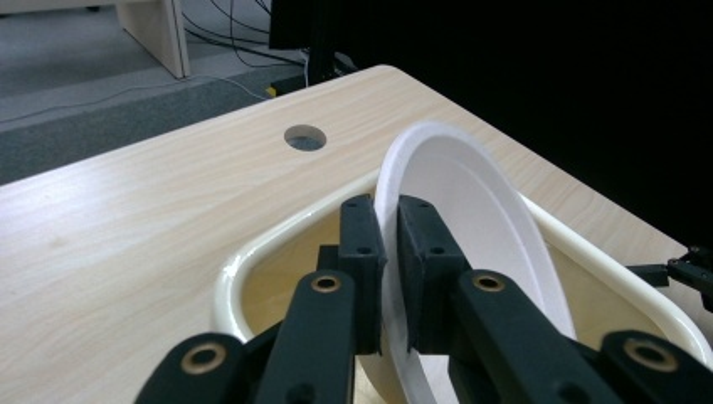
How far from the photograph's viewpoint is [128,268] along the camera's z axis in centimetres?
27.7

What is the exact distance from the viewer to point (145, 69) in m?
1.584

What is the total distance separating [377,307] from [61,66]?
1.939 m

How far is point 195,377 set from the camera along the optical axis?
0.052 m

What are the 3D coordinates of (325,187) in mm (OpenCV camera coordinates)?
(-31, -14, 379)

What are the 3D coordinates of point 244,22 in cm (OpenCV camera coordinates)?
(-60.8, -98.6, 200.0)

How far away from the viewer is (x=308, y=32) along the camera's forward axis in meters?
1.535

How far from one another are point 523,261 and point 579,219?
273mm

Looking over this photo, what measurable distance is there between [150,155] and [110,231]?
9.7 cm

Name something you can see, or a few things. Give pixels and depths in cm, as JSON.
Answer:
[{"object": "bowl", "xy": [470, 202], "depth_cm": 20.3}]

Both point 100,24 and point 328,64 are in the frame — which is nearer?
point 328,64

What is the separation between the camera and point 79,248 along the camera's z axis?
0.281 meters

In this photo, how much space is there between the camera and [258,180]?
367mm

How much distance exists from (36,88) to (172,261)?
1.579m

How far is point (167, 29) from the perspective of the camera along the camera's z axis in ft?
4.811

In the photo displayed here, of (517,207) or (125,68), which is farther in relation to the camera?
(125,68)

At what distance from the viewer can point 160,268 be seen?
282 millimetres

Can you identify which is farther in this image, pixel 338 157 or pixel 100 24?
pixel 100 24
